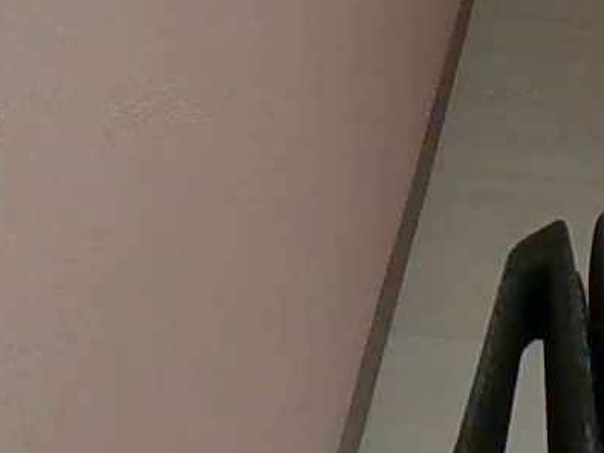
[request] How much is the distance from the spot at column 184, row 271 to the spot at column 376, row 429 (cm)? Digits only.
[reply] 51.0
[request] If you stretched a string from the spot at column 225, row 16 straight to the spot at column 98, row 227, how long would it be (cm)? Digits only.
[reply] 21.3
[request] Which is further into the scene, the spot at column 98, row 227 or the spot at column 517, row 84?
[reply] spot at column 517, row 84
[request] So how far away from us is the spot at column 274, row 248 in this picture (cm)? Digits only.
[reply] 82.3
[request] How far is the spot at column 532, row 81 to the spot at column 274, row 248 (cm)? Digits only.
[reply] 88.3
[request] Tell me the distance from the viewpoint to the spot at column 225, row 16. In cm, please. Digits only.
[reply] 70.0
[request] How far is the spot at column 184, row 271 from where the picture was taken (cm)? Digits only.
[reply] 66.1
